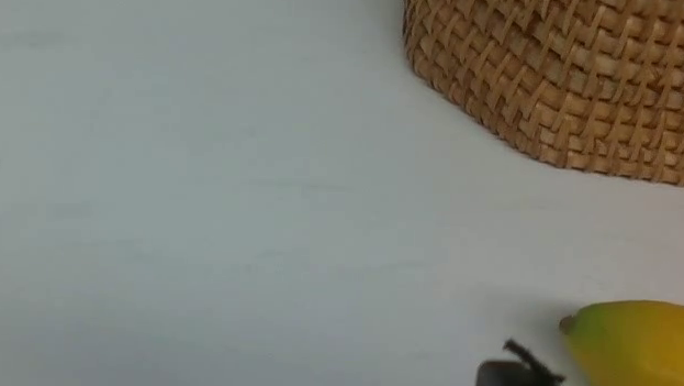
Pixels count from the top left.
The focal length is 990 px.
distance camera the banana near [635, 348]
Give it in centimetres.
Answer: about 23.5 centimetres
Work out whether the point at [107, 370] or the point at [518, 141] is the more distant one.
Answer: the point at [518, 141]
Now find how far the banana near [635, 348] is from the point at [107, 370]. Give it in centimetres.
Answer: about 12.2 centimetres
How far would I have to move to get from the point at [156, 129] to the point at [580, 66] in a straight line (centimetres)?
Answer: about 12.3 centimetres
Determine whether the point at [103, 334] is located at a distance greater than 10 centimetres from the camera. (yes/no)
Answer: yes
How far into the scene is the point at [169, 265], counting from the camera (centimetres)?
Answer: about 25.4 centimetres
How distant is the point at [518, 141] from the point at [103, 334] (centimetres)?
Answer: about 14.3 centimetres
If I'm looking through this camera, how far away is the point at [580, 66] (centimetres)?
Answer: about 28.9 centimetres
